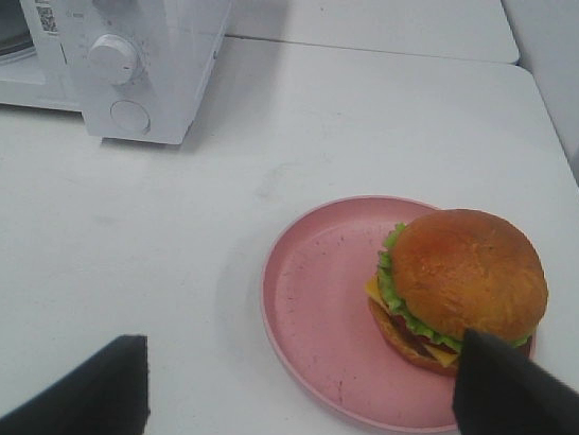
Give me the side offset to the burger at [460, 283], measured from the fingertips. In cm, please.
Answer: Right: 10.1 cm.
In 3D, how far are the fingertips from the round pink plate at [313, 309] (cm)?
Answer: 29.5 cm.
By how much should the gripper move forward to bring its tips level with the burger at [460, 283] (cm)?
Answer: 19.2 cm.
